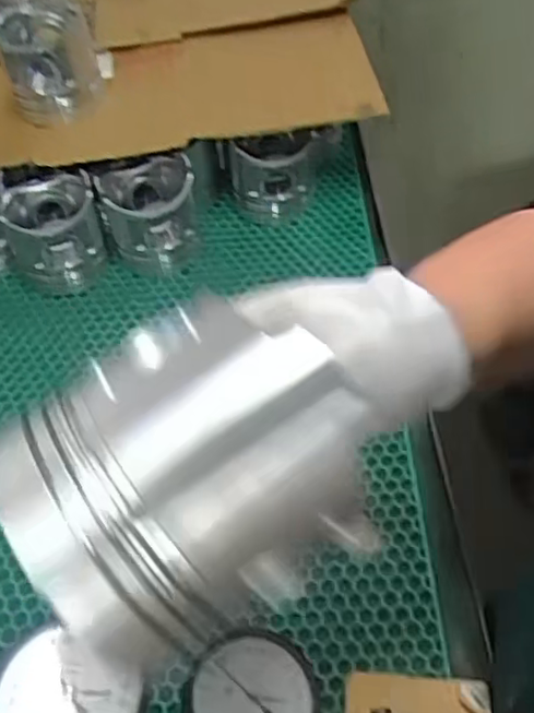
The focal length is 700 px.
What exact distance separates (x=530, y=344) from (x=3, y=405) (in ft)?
1.539

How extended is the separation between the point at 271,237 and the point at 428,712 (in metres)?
0.498

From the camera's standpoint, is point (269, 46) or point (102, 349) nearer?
point (102, 349)

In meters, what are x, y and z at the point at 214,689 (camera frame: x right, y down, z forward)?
(-0.021, 0.131, 0.271)

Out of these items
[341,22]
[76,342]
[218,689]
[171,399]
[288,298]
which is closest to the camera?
[171,399]

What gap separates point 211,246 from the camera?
0.745m

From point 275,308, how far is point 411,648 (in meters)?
0.297

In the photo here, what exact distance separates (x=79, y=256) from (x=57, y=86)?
0.568 feet

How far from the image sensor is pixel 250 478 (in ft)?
0.620

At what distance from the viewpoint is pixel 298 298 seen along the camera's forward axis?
242 millimetres

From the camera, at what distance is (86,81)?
0.725 metres

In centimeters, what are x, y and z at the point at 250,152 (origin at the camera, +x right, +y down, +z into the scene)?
(-1.6, -20.8, 73.1)

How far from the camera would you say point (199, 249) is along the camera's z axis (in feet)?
2.405

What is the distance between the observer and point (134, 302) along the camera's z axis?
691 mm

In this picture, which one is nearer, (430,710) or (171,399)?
(171,399)

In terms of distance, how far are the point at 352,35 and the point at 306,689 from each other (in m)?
0.876

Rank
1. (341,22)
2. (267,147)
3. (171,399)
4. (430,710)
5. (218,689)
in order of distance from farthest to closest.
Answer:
(341,22)
(267,147)
(430,710)
(218,689)
(171,399)

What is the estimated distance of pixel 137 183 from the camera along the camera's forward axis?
711 millimetres

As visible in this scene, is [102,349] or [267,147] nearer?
[102,349]

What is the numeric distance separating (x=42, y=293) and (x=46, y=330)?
52 millimetres

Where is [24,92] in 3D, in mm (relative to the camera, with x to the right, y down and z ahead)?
(-235, -256, 705)

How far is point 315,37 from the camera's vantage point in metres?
0.951

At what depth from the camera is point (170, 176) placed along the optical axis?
2.405ft
